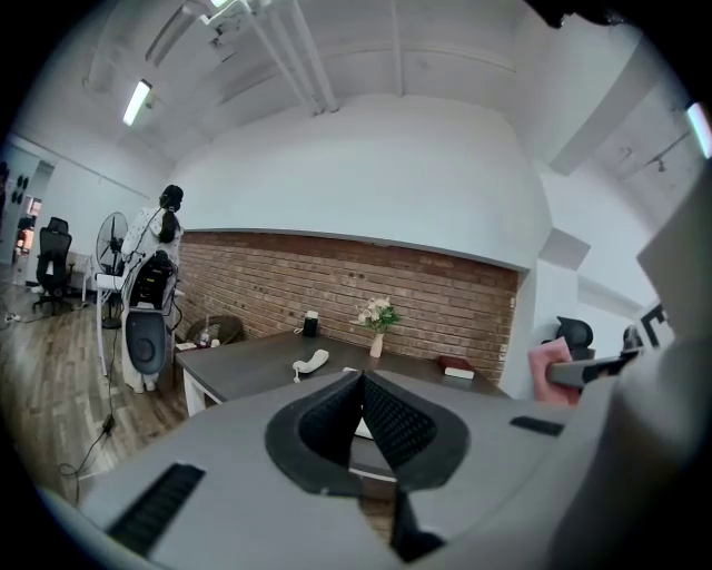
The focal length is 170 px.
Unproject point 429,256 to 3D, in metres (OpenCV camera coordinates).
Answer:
(0.460, -0.185, 1.026)

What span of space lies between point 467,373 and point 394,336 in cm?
46.6

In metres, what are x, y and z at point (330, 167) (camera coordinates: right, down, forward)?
(-0.206, -0.884, 1.099)

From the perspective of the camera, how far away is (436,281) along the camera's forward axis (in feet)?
3.28

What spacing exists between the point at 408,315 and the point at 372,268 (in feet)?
1.25

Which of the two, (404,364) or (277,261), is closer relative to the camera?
(404,364)

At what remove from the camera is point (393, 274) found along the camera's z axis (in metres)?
1.06

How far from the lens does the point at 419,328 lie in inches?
38.81

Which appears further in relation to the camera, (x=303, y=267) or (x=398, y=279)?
(x=303, y=267)

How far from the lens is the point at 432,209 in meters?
0.92

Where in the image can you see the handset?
[313, 363]

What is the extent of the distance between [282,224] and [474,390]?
149.2cm

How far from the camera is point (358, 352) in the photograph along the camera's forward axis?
2.960 ft

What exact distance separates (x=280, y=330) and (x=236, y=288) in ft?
2.00

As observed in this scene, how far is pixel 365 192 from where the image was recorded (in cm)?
101.7

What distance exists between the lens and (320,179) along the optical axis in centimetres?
110.1

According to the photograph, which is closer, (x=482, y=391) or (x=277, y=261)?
(x=482, y=391)

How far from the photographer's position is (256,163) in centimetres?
130.4
